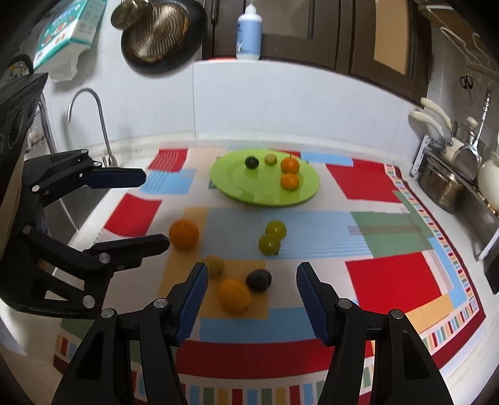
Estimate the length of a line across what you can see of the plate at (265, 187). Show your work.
Physical size ≈ 21.6 cm
Opposite edges: (211, 168), (319, 187)
Size in the image = √((319 − 211)² + (187 − 168)²) = 110 px
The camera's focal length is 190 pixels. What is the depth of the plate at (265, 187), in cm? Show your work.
Depth = focal length × physical size ÷ size in the image = 190 × 21.6 ÷ 110 = 37.3 cm
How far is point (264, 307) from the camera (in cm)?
19.2
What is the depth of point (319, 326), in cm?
7.4
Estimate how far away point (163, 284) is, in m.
0.201
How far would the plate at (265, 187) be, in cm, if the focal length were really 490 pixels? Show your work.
Depth = focal length × physical size ÷ size in the image = 490 × 21.6 ÷ 110 = 96.2 cm
